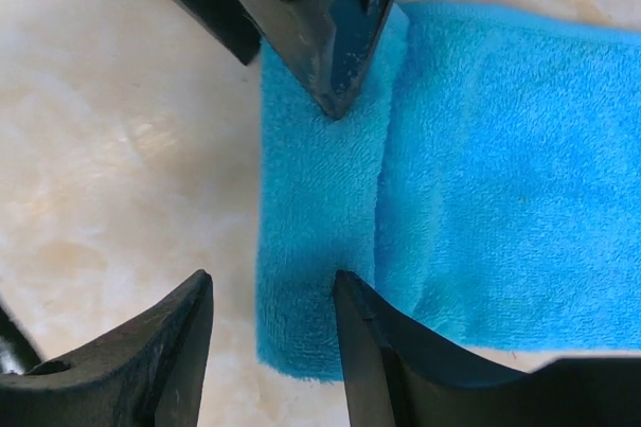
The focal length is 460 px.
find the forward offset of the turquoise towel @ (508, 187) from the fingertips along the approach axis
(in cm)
3.7

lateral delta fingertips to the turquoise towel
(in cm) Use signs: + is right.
+8.6

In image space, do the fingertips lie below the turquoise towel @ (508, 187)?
yes

